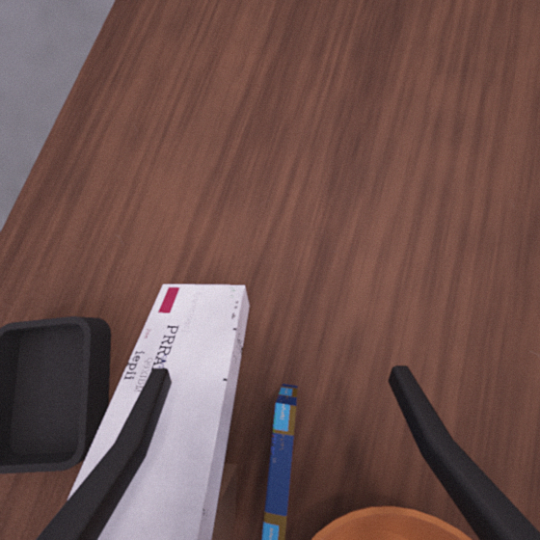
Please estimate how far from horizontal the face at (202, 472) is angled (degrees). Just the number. 30
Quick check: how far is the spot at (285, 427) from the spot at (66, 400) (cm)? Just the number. 16.8
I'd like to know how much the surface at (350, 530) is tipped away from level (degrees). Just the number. 39
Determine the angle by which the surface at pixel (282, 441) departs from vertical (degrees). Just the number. 90
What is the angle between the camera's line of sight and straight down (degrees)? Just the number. 14
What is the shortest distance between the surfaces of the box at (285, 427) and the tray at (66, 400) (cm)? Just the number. 12.0
